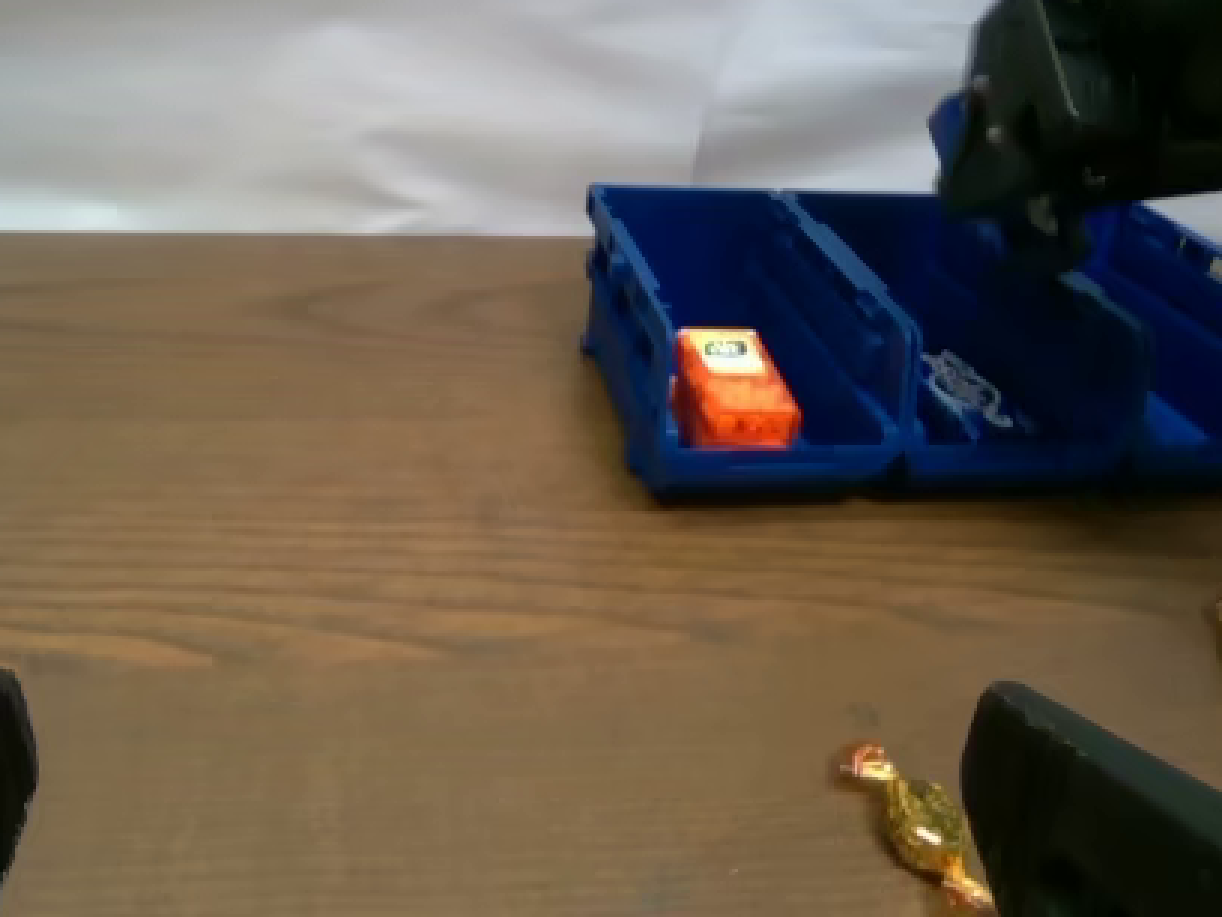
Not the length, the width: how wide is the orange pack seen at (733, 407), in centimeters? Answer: 4.5
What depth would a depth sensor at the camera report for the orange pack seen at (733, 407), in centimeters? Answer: 38.9
